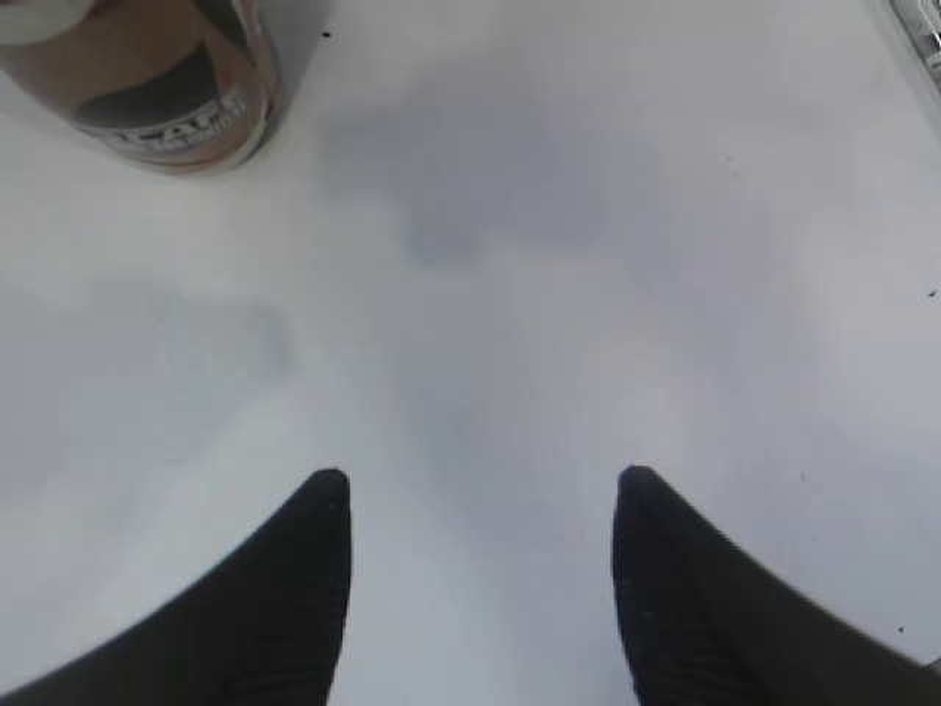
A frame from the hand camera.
From the wrist camera, does the bottle at x=168, y=80 show up left or right of the gripper?
Pretty sure it's left.

Robot self-check: advance 14 centimetres in gripper direction; still short of the bottle at x=168, y=80?
No.

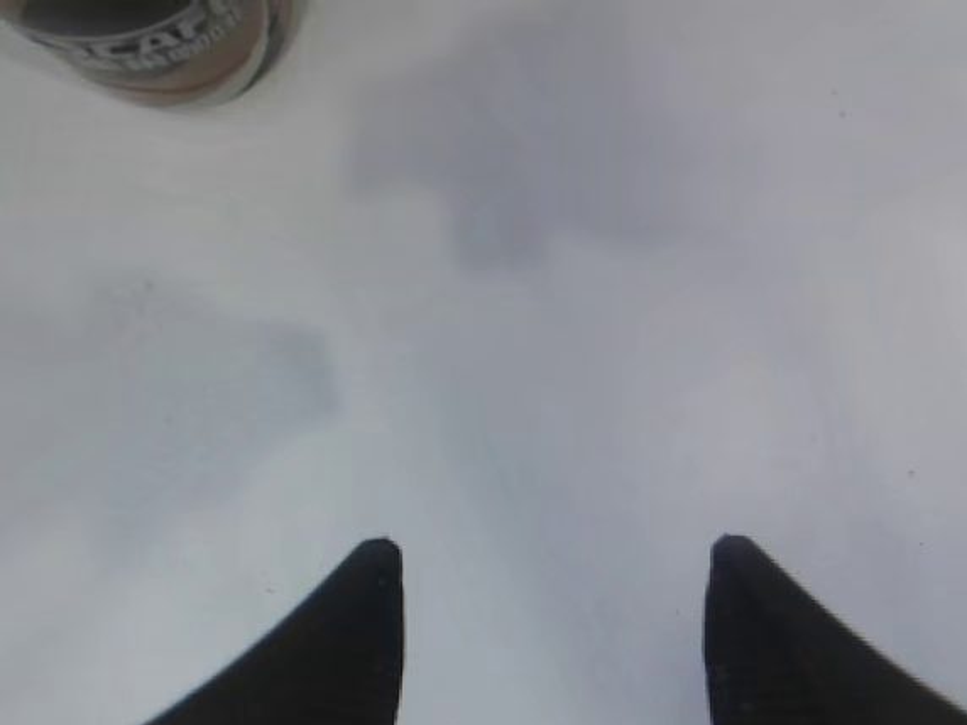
From the wrist camera, does the bottle at x=159, y=51 show up left or right of the gripper?
Pretty sure it's left.

Robot self-check: advance 10 centimetres in gripper direction; still short of the bottle at x=159, y=51?
No.

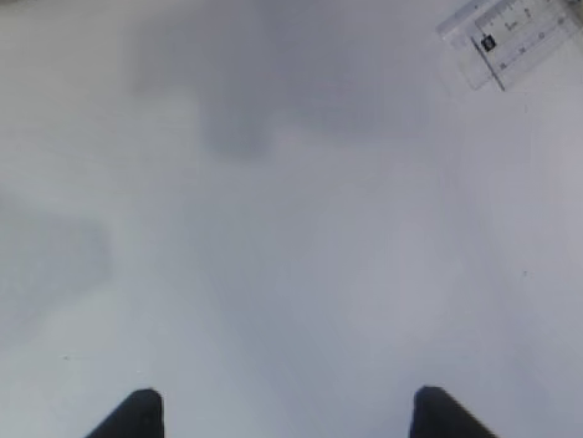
From the wrist camera, does the ruler at x=504, y=32 show up left or right of the gripper?
Pretty sure it's right.

Robot self-check: advance 40 centimetres in gripper direction; still short of the ruler at x=504, y=32?
No.

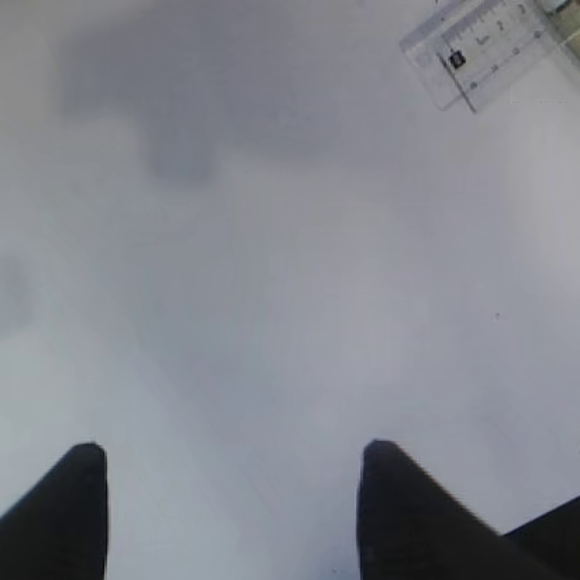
From the wrist camera, does the ruler at x=476, y=47 show up left or right of the gripper?
Pretty sure it's right.

Robot self-check: advance 9 centimetres in gripper direction; still short of the ruler at x=476, y=47?
Yes.

